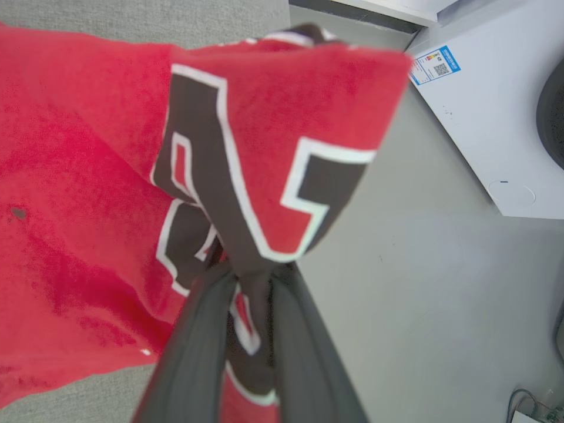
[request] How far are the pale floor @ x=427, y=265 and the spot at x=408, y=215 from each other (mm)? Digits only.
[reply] 144
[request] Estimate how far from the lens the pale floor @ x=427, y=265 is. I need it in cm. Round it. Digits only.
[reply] 77
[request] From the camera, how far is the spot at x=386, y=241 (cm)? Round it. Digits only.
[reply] 70
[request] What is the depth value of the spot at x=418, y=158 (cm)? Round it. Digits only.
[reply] 74
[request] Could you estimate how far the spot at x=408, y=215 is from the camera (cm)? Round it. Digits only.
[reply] 74
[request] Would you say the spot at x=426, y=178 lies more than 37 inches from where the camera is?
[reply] nope
